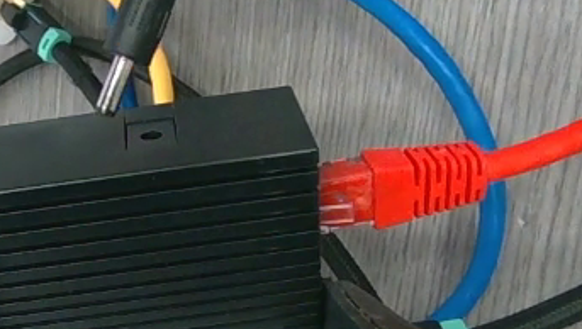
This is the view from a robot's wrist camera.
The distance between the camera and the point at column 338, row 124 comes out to 213 millimetres.
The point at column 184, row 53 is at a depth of 238 millimetres.
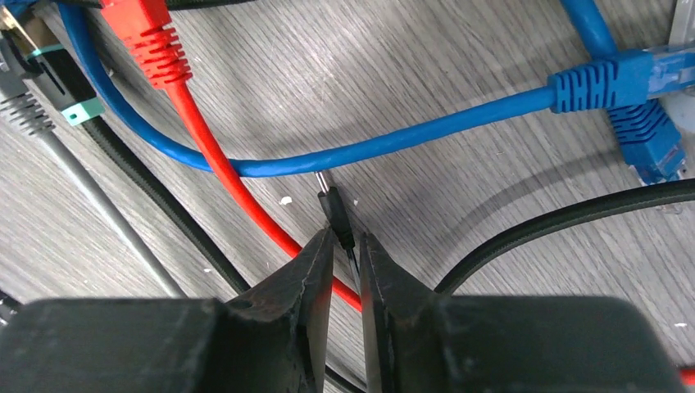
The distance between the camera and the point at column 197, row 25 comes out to 118 millimetres.
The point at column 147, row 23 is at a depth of 88 millimetres.
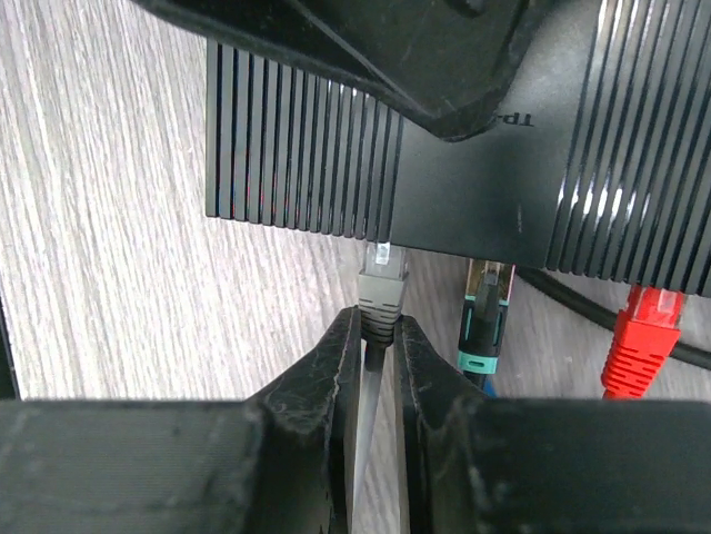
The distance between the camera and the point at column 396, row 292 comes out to 134 millimetres.
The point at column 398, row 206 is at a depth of 117 millimetres.
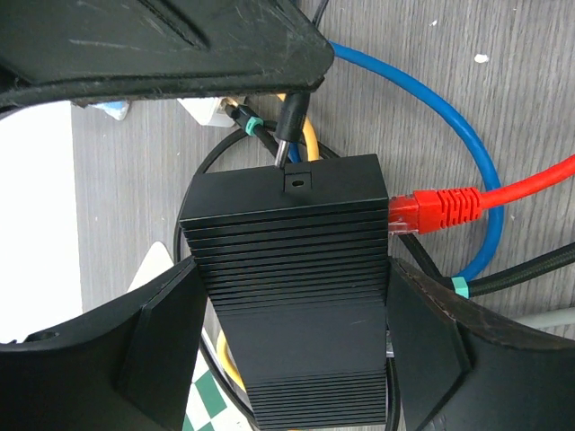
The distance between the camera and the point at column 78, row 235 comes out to 546 millimetres.
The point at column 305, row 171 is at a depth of 131 millimetres.
